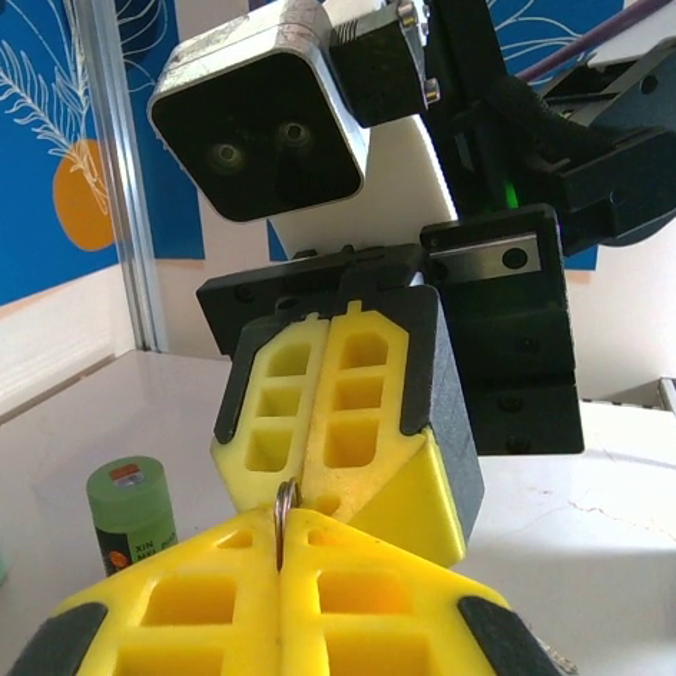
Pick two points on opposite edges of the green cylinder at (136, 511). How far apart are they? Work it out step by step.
Physical size ≈ 4.8 cm
Edge pixels: (93, 522), (171, 503)
Size in the image = √((171 − 93)² + (522 − 503)²) = 80 px
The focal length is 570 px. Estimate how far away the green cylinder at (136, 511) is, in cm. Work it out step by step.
Distance = focal length × physical size / size in the image = 570 × 4.8 / 80 = 34.2 cm
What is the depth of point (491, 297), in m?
0.15
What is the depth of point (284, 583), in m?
0.07
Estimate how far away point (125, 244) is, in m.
0.89
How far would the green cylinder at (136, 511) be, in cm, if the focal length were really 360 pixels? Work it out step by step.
Distance = focal length × physical size / size in the image = 360 × 4.8 / 80 = 21.6 cm
